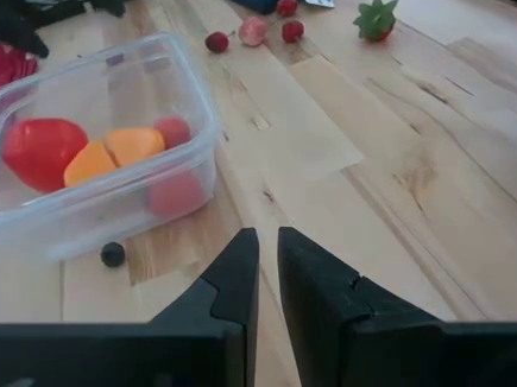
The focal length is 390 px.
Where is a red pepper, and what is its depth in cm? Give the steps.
Location: (45, 141)
Edges: (23, 182), (57, 119)
Size in pixels = √((57 − 23)² + (182 − 119)²) = 72 px
Actual size ≈ 5.3 cm
Distance from the camera = focal length × actual size / size in pixels = 390 × 5.3 / 72 = 28.7 cm
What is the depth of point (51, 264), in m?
0.264
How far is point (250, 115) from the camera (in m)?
0.334
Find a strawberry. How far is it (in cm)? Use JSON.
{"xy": [294, 26], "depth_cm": 40.1}
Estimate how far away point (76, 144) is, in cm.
29.0
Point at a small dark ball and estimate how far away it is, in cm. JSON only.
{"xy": [112, 254], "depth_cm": 24.7}
